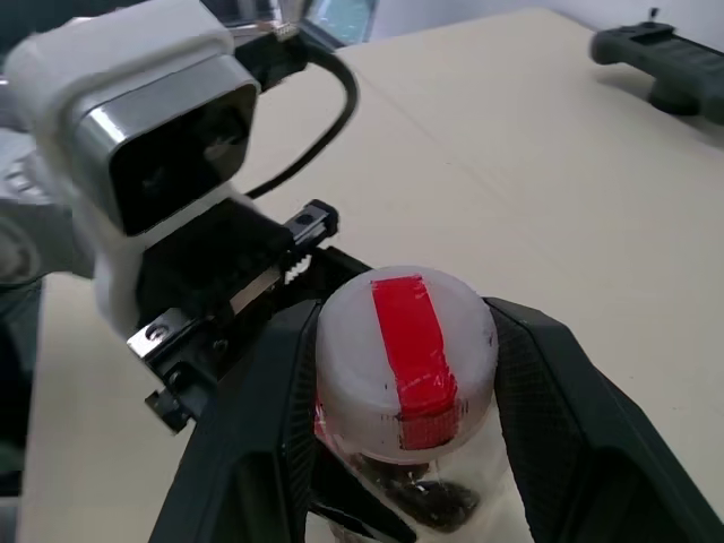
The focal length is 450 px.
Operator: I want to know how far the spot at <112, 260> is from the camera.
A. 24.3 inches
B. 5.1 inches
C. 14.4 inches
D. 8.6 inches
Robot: B. 5.1 inches
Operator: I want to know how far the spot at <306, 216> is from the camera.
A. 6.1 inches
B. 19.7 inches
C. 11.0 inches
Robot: A. 6.1 inches
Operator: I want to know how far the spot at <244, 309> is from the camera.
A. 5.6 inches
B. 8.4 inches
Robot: A. 5.6 inches
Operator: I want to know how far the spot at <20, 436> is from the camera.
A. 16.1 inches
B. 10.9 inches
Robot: B. 10.9 inches
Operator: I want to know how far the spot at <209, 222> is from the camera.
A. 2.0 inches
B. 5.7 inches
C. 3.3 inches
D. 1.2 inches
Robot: B. 5.7 inches
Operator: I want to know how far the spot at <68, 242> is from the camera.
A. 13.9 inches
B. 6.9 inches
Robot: B. 6.9 inches
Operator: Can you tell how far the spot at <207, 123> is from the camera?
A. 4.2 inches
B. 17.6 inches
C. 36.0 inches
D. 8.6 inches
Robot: A. 4.2 inches
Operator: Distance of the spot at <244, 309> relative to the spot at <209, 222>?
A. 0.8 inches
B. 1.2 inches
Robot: B. 1.2 inches
